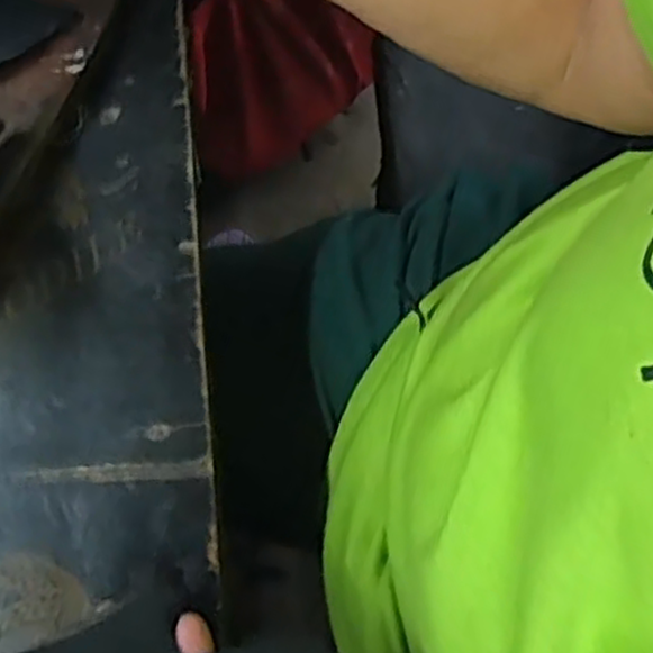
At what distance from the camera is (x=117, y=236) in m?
0.35

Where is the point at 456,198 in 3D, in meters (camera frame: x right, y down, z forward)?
(0.073, -0.077, 0.487)

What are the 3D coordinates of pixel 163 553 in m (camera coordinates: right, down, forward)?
(-0.066, 0.086, 0.342)

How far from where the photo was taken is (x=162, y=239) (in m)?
0.35

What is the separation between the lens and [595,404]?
0.24 meters

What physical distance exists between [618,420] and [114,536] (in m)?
0.20

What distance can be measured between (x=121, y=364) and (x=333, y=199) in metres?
0.82

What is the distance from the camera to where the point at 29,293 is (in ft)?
1.12

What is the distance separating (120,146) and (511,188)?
0.23m

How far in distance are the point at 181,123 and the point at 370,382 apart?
16.2 cm

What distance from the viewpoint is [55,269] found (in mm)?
345

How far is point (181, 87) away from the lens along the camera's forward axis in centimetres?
35.8

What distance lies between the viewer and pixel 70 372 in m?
0.34

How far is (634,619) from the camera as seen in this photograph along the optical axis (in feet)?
0.83

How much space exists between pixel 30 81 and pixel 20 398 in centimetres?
13.3

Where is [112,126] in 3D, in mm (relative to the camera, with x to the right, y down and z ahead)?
(-96, -90, 355)

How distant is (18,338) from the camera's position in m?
0.34
